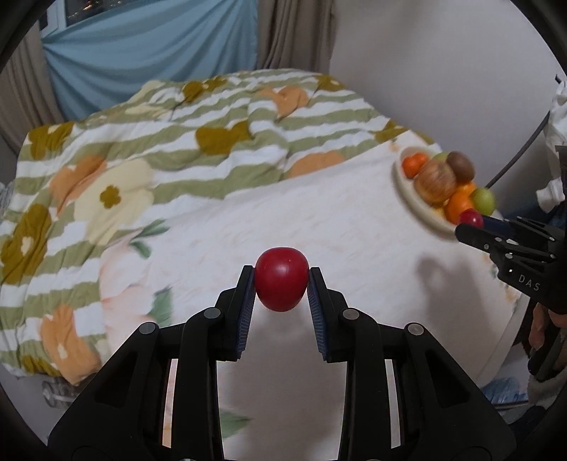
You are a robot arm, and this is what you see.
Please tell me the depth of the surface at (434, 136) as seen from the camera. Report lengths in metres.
0.762 metres.
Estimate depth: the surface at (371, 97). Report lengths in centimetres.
99.7 centimetres.
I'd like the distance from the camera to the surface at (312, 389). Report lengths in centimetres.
16.8 centimetres.
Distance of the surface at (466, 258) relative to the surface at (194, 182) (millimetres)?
623 millimetres.
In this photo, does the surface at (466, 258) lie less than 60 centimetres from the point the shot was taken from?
Yes.
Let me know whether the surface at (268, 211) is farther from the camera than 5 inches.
Yes.
